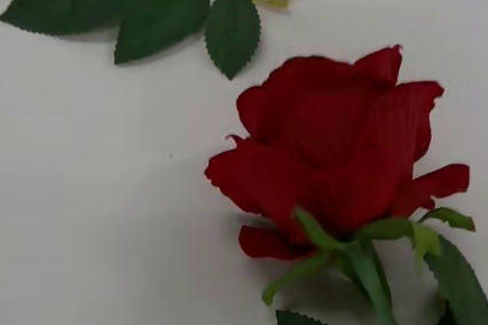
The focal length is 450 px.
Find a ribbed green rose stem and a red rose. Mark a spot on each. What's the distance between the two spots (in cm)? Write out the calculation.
Ribbed green rose stem: at (366, 269), depth ≈ 15.2 cm
Red rose: at (344, 147), depth ≈ 13.6 cm
Difference across the image ≈ 4.2 cm
Depth difference = 15.2 - 13.6 = 1.6 cm
Straight-line distance = sqrt(difference across the image^2 + depth difference^2) = sqrt(4.2^2 + 1.6^2) = 4.5 cm
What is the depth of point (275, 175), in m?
0.14
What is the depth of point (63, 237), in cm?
18.0
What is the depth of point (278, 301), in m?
0.18
